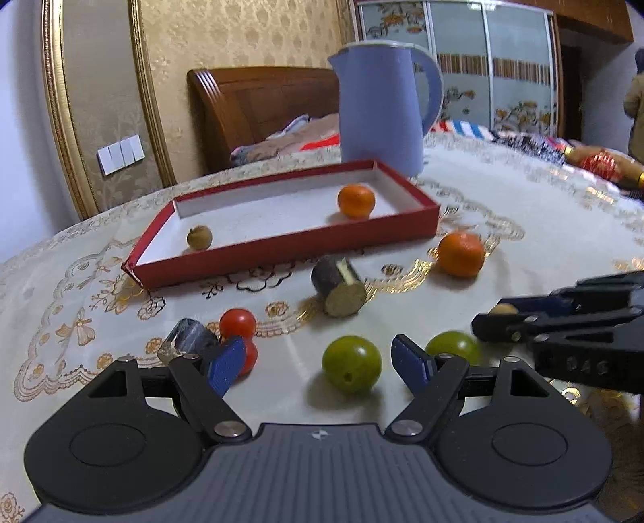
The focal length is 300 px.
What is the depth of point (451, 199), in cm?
38.2
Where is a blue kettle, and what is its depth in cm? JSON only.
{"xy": [383, 126], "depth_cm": 43.7}
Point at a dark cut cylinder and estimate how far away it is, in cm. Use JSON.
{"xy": [341, 289], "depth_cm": 21.0}
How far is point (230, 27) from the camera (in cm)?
114.0
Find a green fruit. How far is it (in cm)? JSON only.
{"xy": [352, 362], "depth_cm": 15.9}
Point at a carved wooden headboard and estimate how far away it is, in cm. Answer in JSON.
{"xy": [240, 106], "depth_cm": 122.7}
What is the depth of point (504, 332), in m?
0.16
